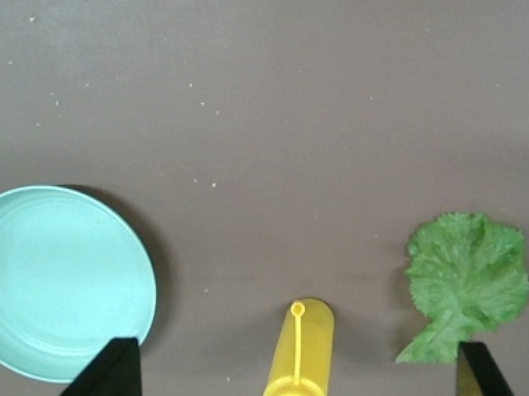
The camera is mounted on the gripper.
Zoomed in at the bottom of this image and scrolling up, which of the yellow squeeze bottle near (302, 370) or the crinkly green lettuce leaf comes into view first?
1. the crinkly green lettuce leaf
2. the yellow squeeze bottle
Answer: 2
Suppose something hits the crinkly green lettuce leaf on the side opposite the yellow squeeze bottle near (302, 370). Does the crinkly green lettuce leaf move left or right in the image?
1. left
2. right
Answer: 1
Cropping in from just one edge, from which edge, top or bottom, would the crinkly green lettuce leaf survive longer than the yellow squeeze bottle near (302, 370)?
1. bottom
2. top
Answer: 1
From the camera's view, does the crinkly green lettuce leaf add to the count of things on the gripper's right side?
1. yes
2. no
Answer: 1
